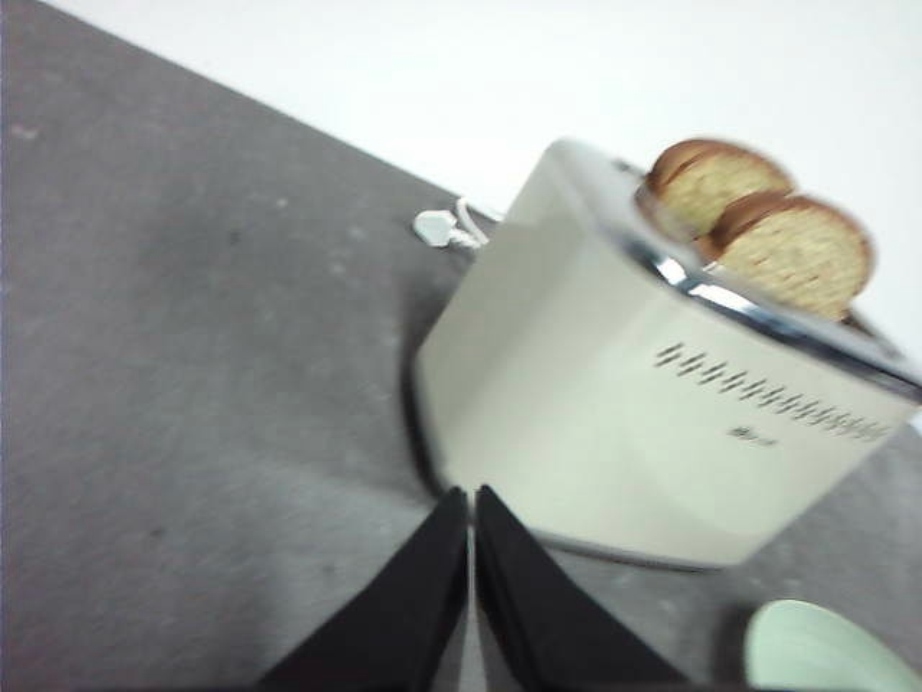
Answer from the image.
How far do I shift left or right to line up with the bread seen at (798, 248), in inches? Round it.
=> Right by 6 inches.
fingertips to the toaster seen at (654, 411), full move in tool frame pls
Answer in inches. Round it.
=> Right by 3 inches, down by 3 inches, forward by 7 inches.
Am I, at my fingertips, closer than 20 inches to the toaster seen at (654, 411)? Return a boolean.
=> True
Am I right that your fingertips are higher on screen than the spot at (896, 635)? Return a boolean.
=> True.
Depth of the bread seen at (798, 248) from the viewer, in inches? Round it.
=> 13 inches.
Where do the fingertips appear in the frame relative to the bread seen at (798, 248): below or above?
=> Below.
